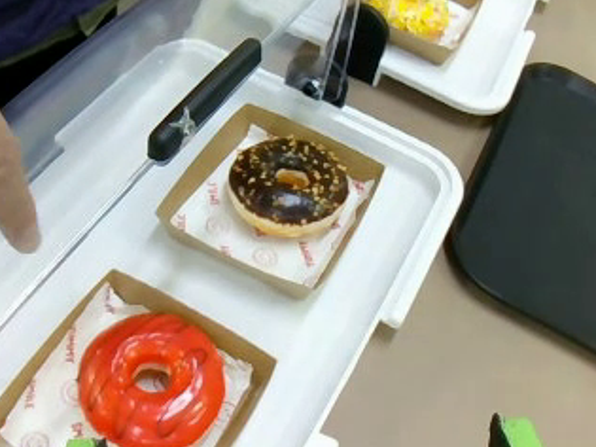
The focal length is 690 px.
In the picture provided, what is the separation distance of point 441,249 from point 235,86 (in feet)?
0.881

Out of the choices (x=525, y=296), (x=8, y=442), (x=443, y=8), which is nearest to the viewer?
(x=8, y=442)

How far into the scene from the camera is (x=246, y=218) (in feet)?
1.657

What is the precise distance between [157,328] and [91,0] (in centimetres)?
37.8

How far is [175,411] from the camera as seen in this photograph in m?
0.383

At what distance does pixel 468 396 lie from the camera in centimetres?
46.9

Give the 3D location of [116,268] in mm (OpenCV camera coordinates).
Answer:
(-132, 32, 488)

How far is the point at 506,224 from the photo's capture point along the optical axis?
1.890 ft

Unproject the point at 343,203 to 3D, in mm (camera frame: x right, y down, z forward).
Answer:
(35, -15, 519)

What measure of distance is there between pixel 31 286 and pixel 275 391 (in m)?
0.181

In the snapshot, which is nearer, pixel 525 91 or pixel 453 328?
pixel 453 328

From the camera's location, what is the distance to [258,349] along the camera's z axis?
432 mm

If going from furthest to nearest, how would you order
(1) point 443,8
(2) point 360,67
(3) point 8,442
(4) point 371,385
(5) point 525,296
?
(1) point 443,8, (2) point 360,67, (5) point 525,296, (4) point 371,385, (3) point 8,442

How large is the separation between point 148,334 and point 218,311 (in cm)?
7.8

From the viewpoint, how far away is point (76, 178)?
0.524 metres

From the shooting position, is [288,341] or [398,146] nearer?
[288,341]

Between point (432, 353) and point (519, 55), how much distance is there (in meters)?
0.375

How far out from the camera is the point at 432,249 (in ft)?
1.699

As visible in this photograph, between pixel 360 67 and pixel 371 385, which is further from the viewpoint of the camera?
pixel 360 67

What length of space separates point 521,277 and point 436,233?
0.085 metres

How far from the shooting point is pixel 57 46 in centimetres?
67.0

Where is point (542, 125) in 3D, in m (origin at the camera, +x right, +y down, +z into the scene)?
(0.251, -0.100, 0.671)

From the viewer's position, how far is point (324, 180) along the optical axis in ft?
1.733
